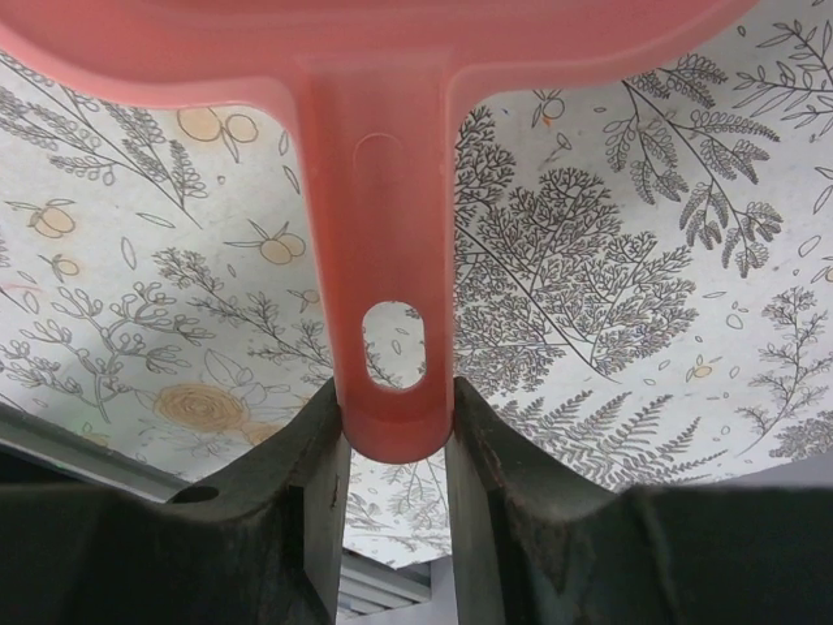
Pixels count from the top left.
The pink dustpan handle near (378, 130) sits 4 inches from the camera.
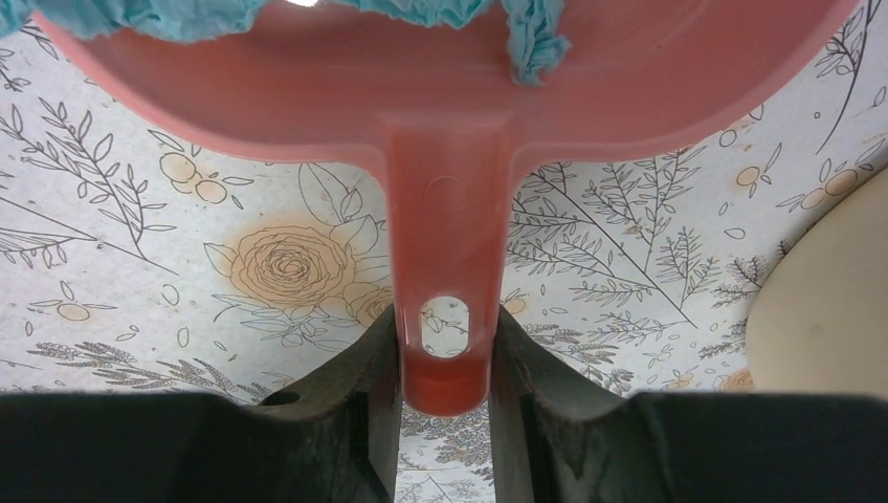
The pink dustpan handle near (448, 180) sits 4 inches from the camera.
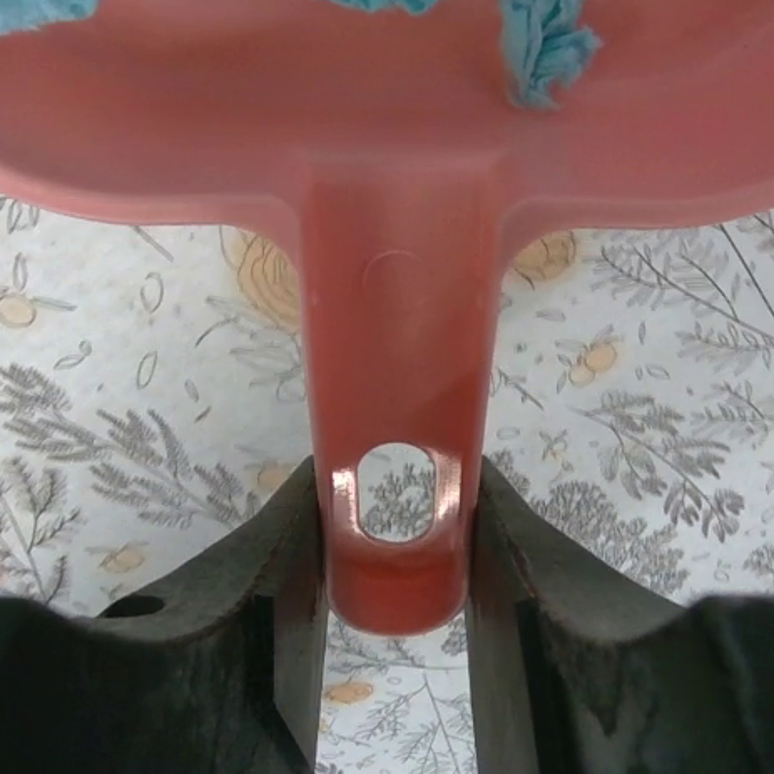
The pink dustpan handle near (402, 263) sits 4 inches from the camera.
